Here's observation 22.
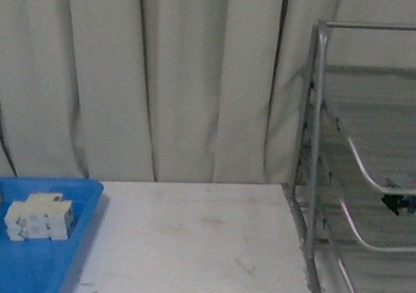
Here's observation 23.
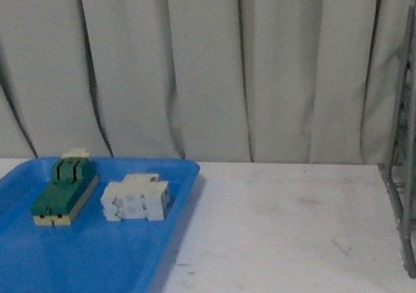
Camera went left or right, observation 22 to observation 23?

left

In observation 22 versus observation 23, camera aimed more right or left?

right

